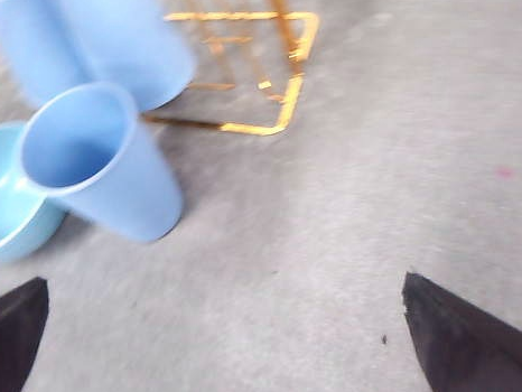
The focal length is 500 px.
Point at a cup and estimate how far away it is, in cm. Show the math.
Location: (89, 155)
Edge pixels: (57, 97), (132, 238)
Apparent size = sqrt((132 - 57)^2 + (238 - 97)^2) = 160 px
True size ≈ 11.3 cm
Distance = focal length * true size / apparent size = 500 * 11.3 / 160 = 35.3 cm
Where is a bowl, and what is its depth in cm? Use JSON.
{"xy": [5, 220], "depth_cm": 43.2}
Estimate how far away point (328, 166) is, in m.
0.369
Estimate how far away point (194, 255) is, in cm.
36.8
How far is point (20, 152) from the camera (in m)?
0.324
